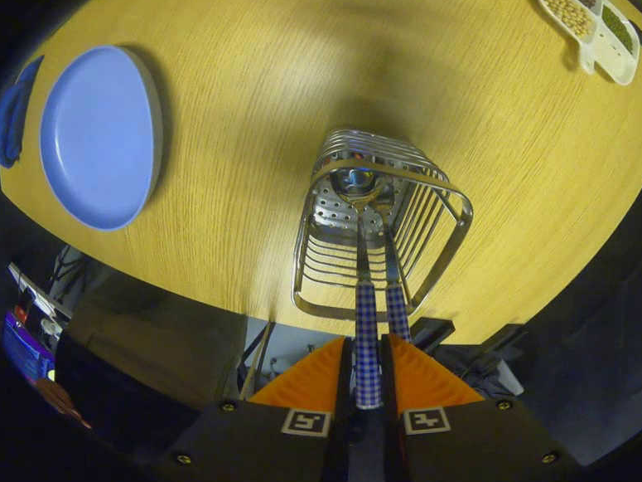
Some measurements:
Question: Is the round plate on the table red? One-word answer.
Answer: Blue

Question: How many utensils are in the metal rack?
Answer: Two utensils

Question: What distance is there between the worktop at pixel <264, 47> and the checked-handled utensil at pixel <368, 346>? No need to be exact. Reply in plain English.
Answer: A string stretched from the worktop at pixel <264, 47> to the checked-handled utensil at pixel <368, 346> would measure 23 centimeters.

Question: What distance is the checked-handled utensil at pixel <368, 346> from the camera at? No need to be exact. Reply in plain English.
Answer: Seen from the camera, the checked-handled utensil at pixel <368, 346> lies at a depth of 12 centimeters.

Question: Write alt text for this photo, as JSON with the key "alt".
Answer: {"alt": "A gripper with orange fingers over a metal wire rack holding utensils with checked handles, on a wooden table with a blue plate"}

